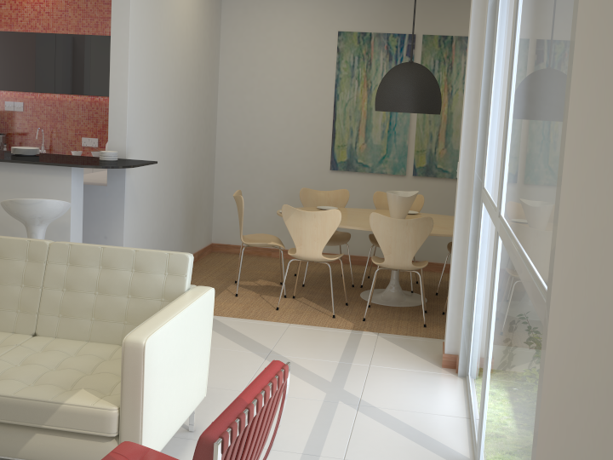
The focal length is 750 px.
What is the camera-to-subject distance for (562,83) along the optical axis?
6.50ft

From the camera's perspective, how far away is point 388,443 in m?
3.99

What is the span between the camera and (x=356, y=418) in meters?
4.27

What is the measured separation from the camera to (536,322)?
7.06 feet

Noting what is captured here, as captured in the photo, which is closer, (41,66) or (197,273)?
(197,273)

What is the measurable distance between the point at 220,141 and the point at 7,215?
322cm

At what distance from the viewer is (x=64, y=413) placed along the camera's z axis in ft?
10.5

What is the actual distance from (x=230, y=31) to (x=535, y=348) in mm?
6766

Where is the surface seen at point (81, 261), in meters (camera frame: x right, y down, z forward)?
(-1.19, 0.16, 4.00)

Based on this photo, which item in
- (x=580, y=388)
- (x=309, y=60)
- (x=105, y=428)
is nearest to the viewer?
(x=580, y=388)

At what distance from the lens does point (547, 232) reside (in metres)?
2.07

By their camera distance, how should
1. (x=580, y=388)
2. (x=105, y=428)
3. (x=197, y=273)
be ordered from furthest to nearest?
(x=197, y=273) > (x=105, y=428) > (x=580, y=388)

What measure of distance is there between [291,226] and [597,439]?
5226mm

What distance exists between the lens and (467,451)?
395 cm

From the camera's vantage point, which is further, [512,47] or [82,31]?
[82,31]

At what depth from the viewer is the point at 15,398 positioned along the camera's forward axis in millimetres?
3225

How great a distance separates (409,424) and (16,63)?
6332mm

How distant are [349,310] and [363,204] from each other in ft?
6.64

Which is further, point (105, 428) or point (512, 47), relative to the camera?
point (512, 47)

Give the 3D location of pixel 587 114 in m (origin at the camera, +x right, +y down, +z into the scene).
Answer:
(0.48, -0.20, 1.29)

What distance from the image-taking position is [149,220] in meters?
6.67

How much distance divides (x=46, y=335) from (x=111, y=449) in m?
1.02

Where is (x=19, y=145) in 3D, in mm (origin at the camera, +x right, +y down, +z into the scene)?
(-3389, -1001, 8869)
